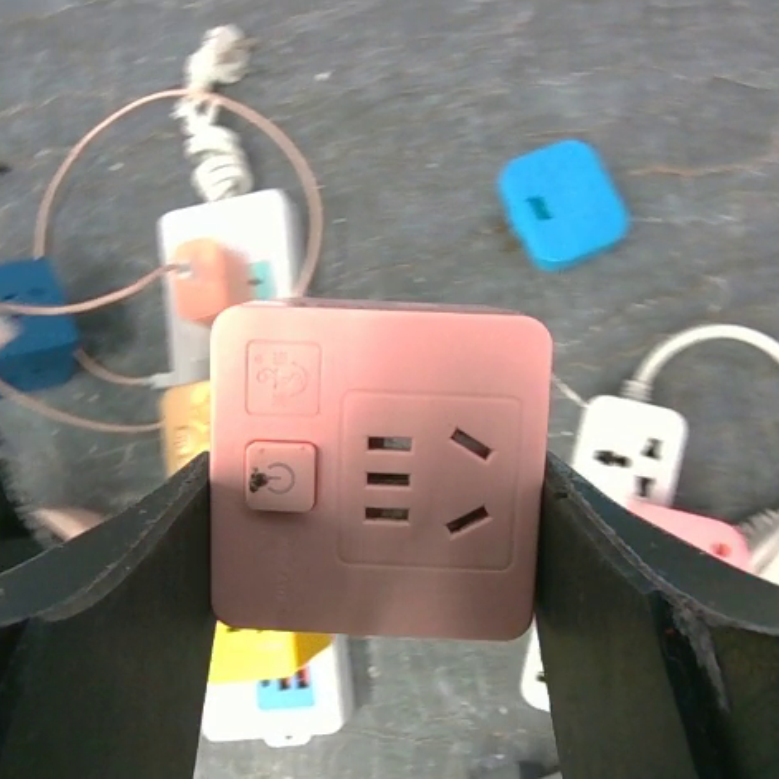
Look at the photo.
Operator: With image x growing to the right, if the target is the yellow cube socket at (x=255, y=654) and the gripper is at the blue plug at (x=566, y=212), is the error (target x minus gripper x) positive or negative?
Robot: negative
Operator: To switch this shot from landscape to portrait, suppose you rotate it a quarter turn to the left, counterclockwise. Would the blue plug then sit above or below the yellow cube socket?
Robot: above
